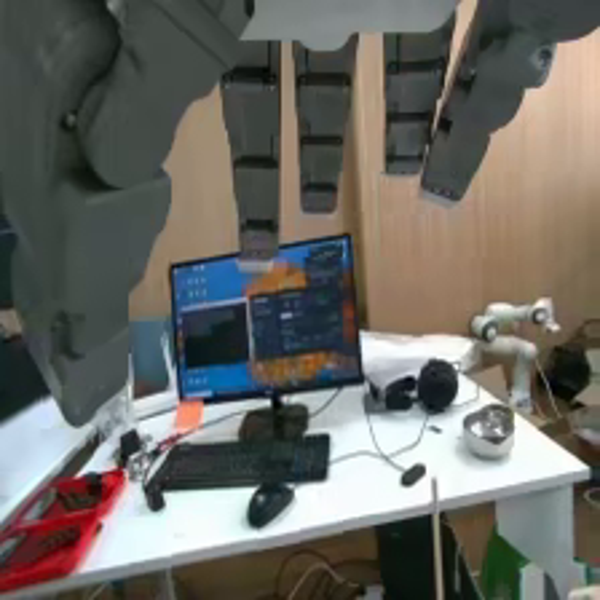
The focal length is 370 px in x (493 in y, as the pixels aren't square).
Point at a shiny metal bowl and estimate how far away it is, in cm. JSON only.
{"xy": [491, 429], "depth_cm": 80.3}
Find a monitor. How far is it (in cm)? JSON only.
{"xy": [290, 328], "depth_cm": 104.5}
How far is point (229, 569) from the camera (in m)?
1.683
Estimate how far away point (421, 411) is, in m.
1.034
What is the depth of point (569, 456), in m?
0.764
